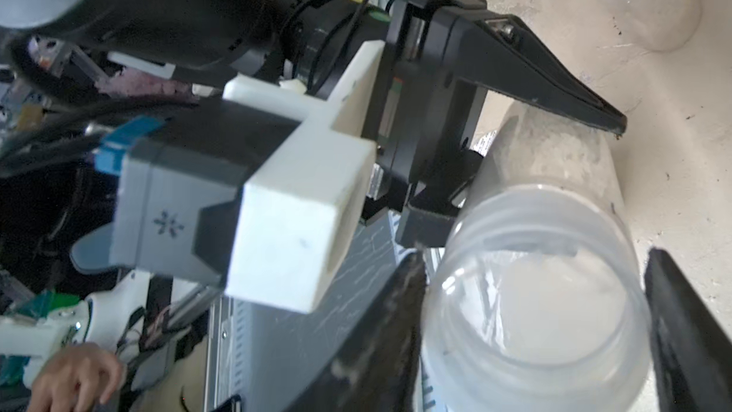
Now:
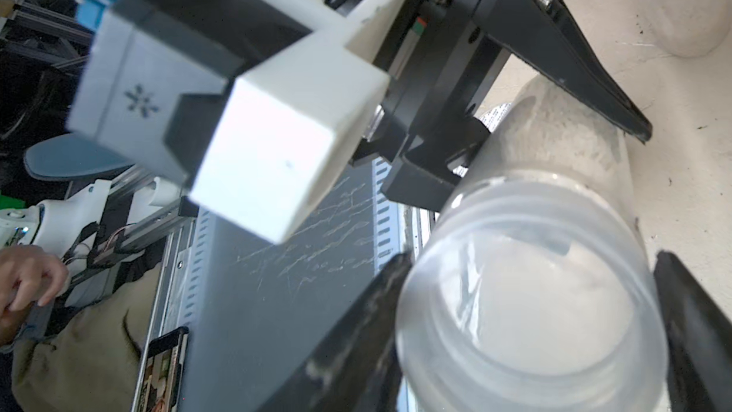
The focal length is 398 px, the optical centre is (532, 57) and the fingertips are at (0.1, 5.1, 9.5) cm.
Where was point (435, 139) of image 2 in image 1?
[436, 181]
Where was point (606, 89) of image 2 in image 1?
[577, 98]
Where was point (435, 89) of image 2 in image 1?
[424, 136]
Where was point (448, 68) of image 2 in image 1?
[431, 115]
